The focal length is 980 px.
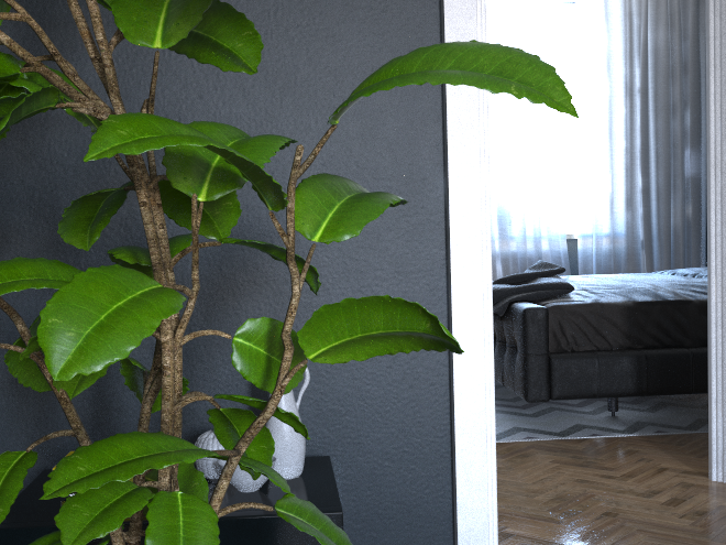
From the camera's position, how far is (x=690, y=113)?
700cm

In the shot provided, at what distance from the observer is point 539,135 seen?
6.90m

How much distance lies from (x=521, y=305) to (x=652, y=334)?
0.59 metres

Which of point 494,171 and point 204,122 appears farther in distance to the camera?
point 494,171

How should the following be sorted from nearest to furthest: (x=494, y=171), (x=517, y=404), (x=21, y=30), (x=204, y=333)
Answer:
(x=204, y=333), (x=21, y=30), (x=517, y=404), (x=494, y=171)

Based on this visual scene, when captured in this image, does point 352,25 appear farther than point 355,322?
Yes

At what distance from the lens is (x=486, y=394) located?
232cm

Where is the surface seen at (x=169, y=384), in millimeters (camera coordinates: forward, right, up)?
(1174, -234, -136)

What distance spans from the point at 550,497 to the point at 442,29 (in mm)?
1678

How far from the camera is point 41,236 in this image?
7.33 feet

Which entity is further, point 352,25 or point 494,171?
point 494,171

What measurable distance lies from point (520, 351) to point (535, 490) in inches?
37.0

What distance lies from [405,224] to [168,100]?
0.62 metres

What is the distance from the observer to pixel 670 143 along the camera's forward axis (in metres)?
6.99

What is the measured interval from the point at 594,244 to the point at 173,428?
611cm

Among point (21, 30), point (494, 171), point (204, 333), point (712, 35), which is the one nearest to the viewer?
point (204, 333)

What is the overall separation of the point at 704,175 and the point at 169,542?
21.8 ft

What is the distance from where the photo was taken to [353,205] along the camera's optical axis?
1287mm

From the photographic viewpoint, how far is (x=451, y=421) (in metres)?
2.34

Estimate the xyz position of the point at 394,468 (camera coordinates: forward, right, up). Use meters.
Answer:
(2.33, 0.08, -0.47)

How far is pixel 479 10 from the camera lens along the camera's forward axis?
2.28 meters

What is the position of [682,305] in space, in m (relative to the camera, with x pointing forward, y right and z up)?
(4.29, 1.39, -0.15)

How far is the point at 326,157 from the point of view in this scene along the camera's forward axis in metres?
2.29
